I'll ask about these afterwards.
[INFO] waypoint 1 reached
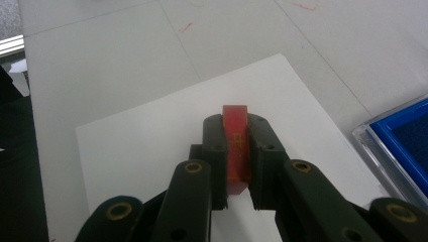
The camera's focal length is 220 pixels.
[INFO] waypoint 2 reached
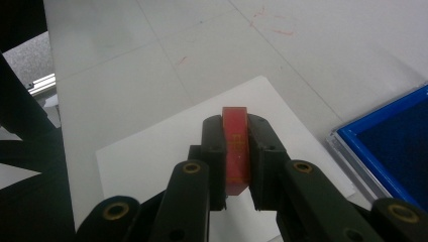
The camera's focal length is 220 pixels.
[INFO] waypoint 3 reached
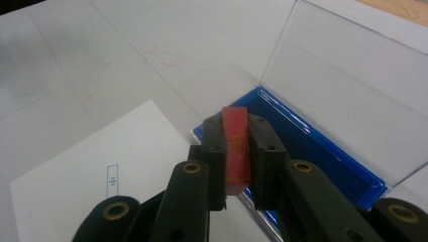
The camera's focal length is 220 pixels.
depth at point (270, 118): 7.8 in.
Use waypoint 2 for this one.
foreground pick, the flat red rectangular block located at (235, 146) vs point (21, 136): The flat red rectangular block located at (235, 146).
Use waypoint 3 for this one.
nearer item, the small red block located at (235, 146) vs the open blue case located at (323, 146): The small red block.
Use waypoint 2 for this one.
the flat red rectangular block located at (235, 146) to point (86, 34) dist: 9.2 in.
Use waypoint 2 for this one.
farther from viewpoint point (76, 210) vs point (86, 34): Point (86, 34).
